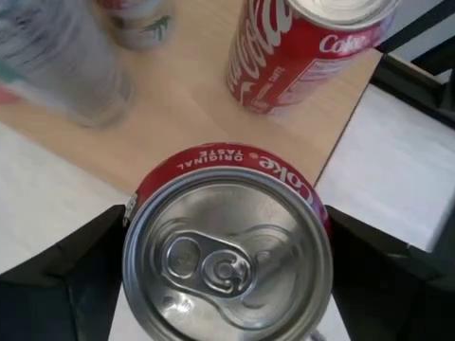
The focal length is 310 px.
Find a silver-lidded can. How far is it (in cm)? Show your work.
Location: (228, 261)
Opposite edges: (125, 242), (328, 242)
Span in pixels = 328 - 125 = 203 px
Actual span: about 5.5 cm
Depth = focal length * actual span / span in pixels = 310 * 5.5 / 203 = 8.4 cm
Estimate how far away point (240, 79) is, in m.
0.19
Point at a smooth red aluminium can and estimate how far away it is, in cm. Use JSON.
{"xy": [222, 154], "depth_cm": 8.7}
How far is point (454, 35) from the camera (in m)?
0.28
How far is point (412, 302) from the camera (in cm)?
6.4
